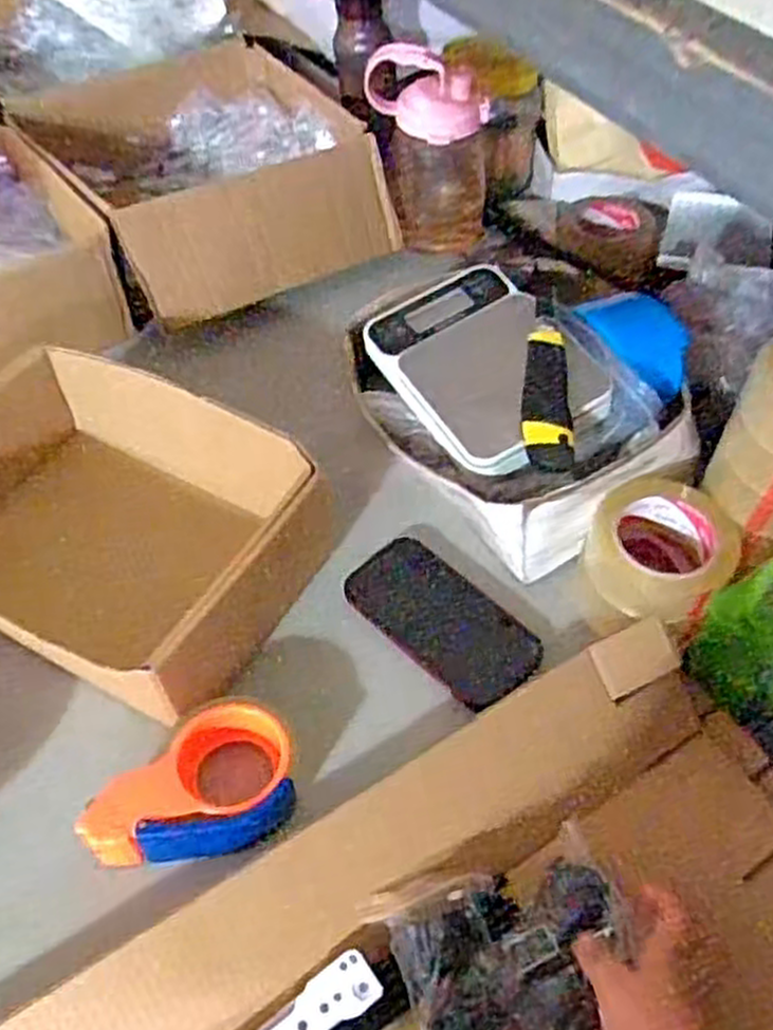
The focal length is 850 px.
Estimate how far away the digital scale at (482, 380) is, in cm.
74.2
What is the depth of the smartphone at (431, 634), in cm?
68.7
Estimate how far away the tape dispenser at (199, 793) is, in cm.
57.8
